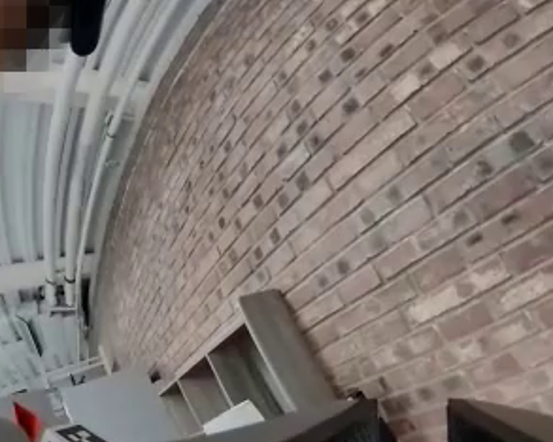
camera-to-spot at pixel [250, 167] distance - 35.2 inches
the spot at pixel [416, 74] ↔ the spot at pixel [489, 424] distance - 24.6 inches
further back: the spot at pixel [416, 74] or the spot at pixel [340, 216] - the spot at pixel [340, 216]
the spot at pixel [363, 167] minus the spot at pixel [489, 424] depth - 21.6 inches
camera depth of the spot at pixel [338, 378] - 26.0 inches
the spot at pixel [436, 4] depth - 19.0 inches
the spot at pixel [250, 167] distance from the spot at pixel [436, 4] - 25.1 inches
